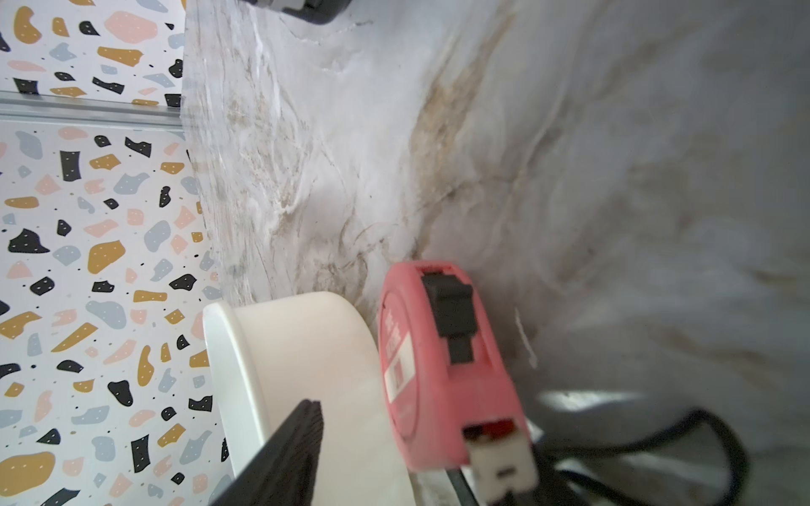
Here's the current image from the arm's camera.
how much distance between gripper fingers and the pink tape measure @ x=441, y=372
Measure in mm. Approximately 37 millimeters
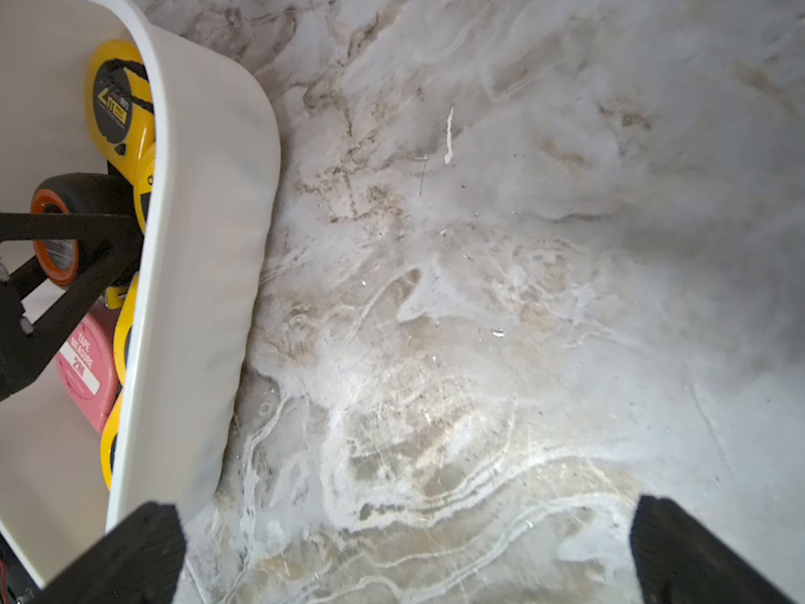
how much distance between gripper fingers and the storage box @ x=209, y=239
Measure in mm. Approximately 124 millimeters
